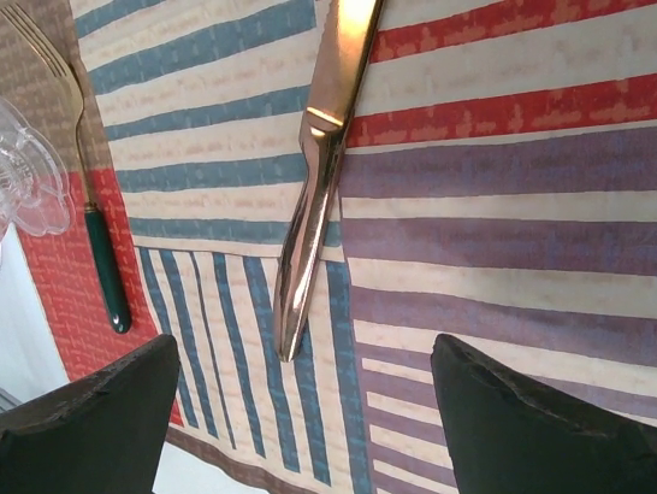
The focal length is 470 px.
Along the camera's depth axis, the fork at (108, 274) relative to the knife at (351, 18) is farther.
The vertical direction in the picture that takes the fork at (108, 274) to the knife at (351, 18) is up.
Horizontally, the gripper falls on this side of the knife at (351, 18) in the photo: left
